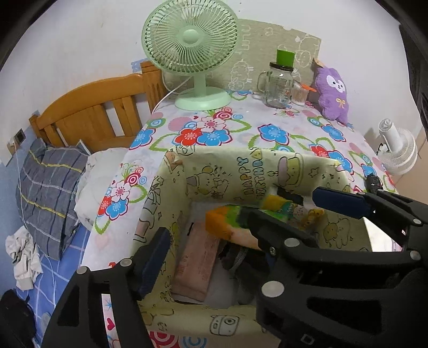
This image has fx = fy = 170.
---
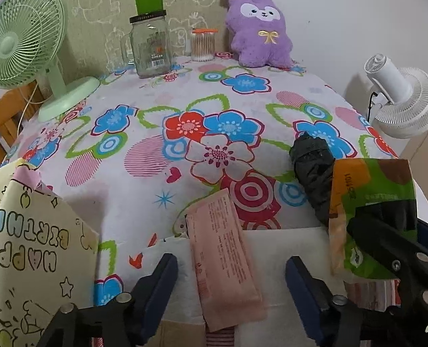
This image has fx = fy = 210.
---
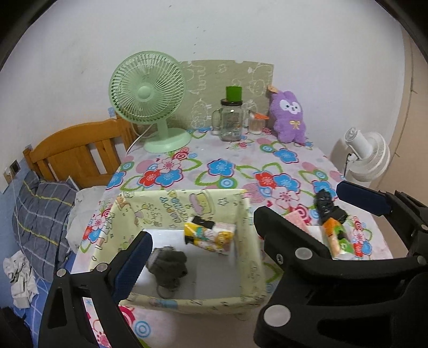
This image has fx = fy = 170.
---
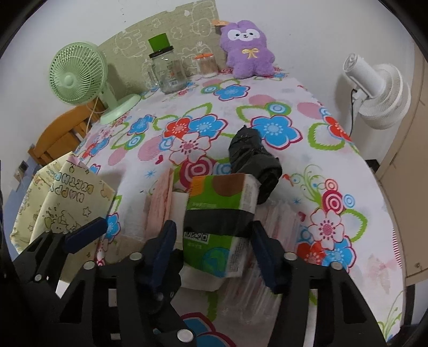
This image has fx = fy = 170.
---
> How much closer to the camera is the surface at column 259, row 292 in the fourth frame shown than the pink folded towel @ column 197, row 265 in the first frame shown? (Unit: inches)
2.0 inches
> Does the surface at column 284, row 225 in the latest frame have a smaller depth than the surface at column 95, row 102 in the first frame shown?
yes
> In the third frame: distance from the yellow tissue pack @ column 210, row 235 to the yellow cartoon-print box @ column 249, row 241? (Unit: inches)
2.6 inches
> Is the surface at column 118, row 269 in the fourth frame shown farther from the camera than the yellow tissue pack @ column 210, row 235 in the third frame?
no
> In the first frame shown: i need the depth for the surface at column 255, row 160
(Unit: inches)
6.2 inches
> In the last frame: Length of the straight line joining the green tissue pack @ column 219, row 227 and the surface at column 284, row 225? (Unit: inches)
2.8 inches
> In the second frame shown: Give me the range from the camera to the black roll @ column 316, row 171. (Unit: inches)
6.1 inches
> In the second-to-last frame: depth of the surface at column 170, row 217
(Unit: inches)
9.7 inches
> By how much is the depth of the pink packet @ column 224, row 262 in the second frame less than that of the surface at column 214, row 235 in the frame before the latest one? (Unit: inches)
4.2 inches
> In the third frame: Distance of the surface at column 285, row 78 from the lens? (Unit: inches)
20.1 inches
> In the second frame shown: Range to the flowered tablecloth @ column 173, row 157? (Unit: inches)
8.0 inches
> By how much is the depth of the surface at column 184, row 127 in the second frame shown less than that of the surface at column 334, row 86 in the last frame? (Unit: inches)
8.4 inches
